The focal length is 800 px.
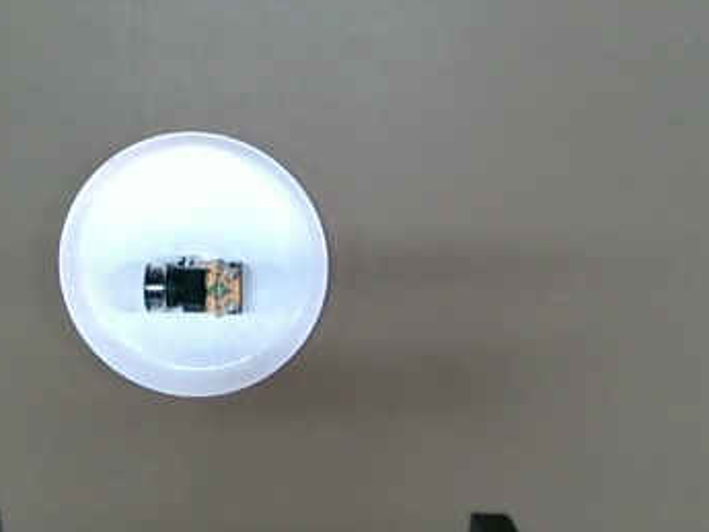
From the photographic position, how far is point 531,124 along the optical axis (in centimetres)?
56.0

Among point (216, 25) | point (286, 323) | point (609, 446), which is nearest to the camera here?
point (216, 25)

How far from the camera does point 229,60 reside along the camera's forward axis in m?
0.538

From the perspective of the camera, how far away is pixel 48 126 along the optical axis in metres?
0.536

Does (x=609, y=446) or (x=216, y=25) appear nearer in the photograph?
(x=216, y=25)

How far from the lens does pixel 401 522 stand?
0.606 m

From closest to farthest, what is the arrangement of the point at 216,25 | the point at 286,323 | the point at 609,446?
1. the point at 216,25
2. the point at 286,323
3. the point at 609,446

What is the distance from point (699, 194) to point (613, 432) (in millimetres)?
184

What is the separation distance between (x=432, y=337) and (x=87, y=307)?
24.8 centimetres

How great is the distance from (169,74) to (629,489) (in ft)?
1.487

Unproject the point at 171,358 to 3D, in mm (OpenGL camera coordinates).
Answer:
(-133, -67, -570)

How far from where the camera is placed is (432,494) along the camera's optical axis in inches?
23.76

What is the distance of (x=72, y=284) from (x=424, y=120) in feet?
0.888

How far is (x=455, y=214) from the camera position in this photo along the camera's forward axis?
56.8cm

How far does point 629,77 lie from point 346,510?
0.372 m

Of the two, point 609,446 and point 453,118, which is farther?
point 609,446

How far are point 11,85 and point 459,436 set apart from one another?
1.335 feet

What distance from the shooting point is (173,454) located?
58.5 cm

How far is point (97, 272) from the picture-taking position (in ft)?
1.818

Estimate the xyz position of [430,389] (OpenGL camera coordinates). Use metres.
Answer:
(0.054, -0.090, -0.590)

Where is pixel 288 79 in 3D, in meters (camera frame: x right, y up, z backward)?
(-0.046, 0.129, -0.543)

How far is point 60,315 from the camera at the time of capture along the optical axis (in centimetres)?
56.1

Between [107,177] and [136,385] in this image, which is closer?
[107,177]
